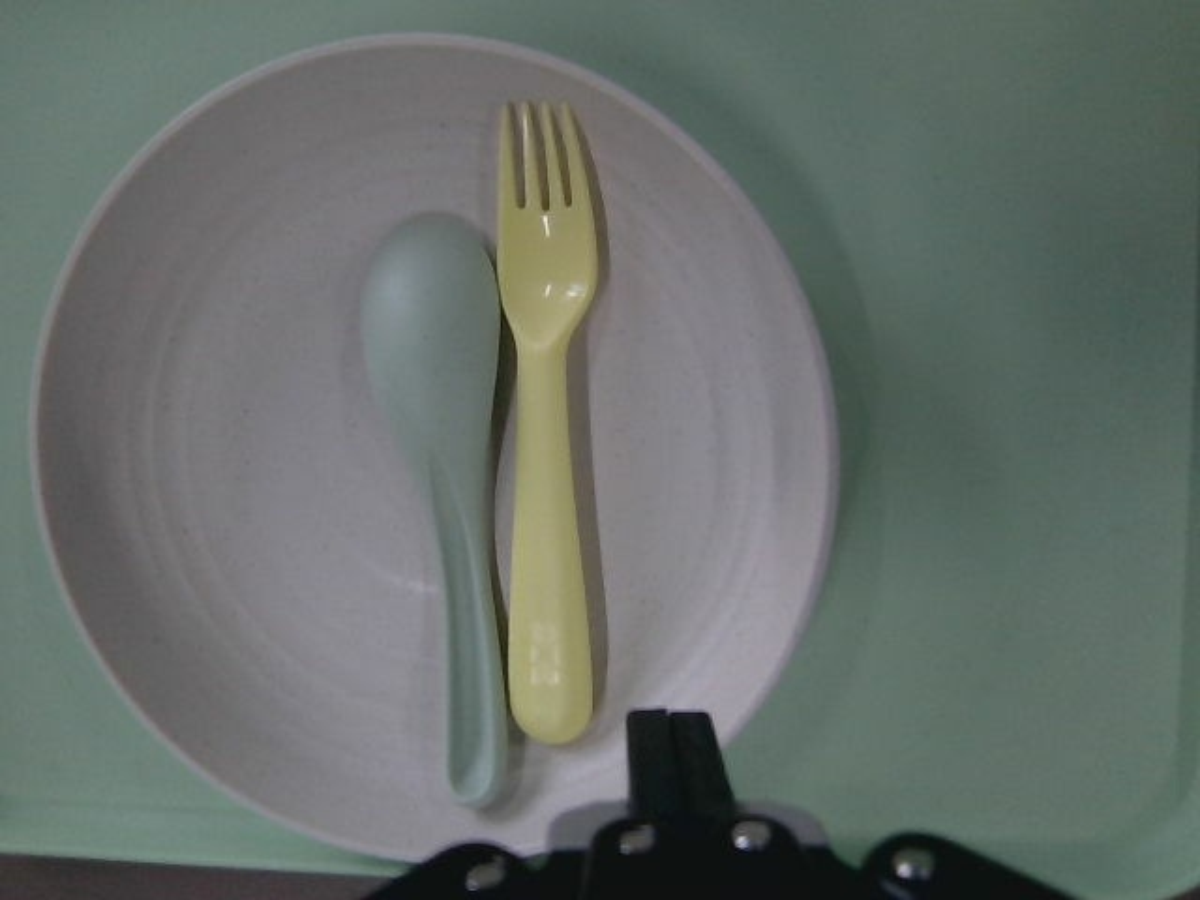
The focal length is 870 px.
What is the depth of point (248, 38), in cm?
22.6
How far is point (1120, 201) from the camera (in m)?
0.206
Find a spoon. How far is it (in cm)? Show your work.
Pixel: (432, 304)
Opposite edges: (424, 214), (458, 800)
Size in the image = √((458 − 424)² + (800 − 214)²) = 587 px
Actual size ≈ 15.0 cm
Distance = focal length × actual size / size in the image = 870 × 15.0 / 587 = 22.2 cm
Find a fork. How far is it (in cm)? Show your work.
Pixel: (548, 270)
Opposite edges: (547, 104), (547, 743)
Size in the image = 743 − 104 = 639 px
Actual size ≈ 15.8 cm
Distance = focal length × actual size / size in the image = 870 × 15.8 / 639 = 21.5 cm
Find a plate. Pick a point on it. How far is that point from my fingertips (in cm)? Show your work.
Where the fingertips would meet: pixel (669, 765), depth ≈ 16.0 cm
Plate: pixel (235, 525), depth ≈ 23.9 cm
Ahead = object depth − fingertip depth = 23.9 − 16.0 = 7.9 cm
Right of the fingertips ≈ -11.3 cm
Down from the fingertips ≈ -3.8 cm
Distance = √(ahead² + right² + down²) = √(7.9² + (-11.3)² + (-3.8)²) = 14.3 cm
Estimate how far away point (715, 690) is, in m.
0.212
